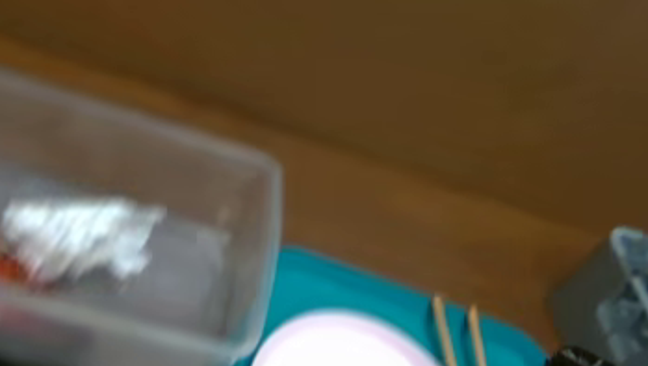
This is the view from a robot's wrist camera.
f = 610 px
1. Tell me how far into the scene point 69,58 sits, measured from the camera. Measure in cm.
Estimated at 67.5 centimetres.
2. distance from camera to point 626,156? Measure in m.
Roughly 0.736 metres from the viewpoint.
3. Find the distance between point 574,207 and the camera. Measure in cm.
Maybe 78.8 centimetres.
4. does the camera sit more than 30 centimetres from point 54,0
yes
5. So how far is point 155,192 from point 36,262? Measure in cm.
Close to 12.1 centimetres.
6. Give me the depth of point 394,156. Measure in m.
I'd say 0.752 metres.
